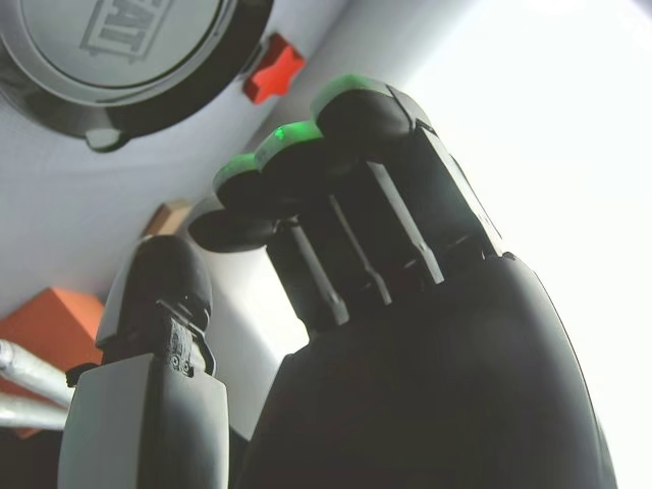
From the look of it, the surface at column 587, row 166 is 12.5 inches from the camera.
From the look of it, the surface at column 617, row 144 is 11.9 inches from the camera.
From the look of it, the surface at column 625, row 306 is 13.7 inches from the camera.
From the look of it, the surface at column 146, row 35 is 7.4 inches from the camera.
From the look of it, the surface at column 333, row 40 is 12.8 inches from the camera.
